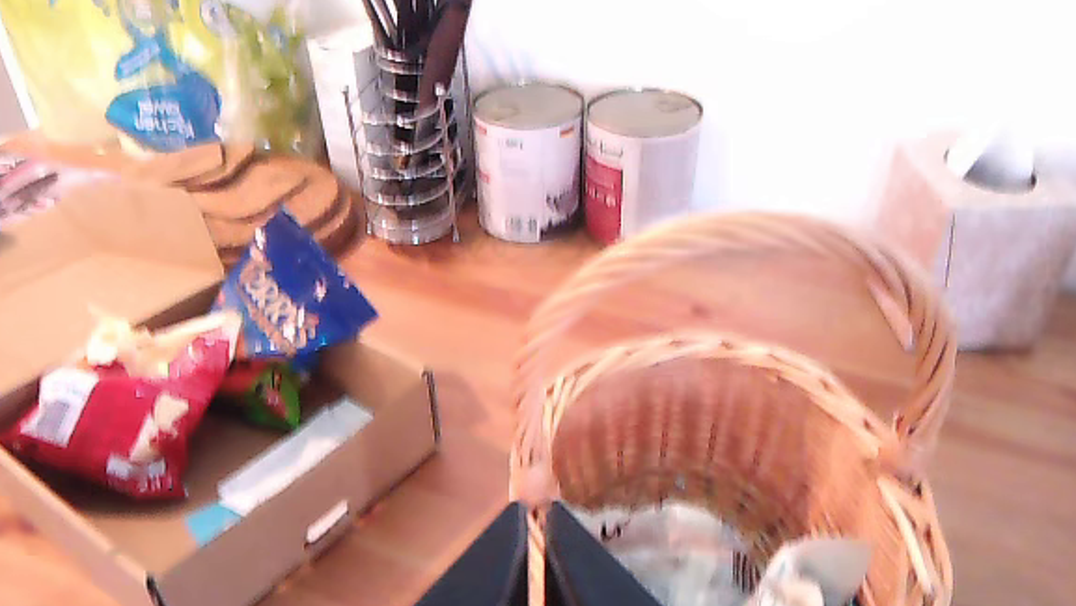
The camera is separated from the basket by 464 mm.
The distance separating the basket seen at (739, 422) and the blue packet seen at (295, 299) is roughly 283 mm.
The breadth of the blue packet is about 82 mm.
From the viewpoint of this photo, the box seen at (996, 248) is 580 mm away.
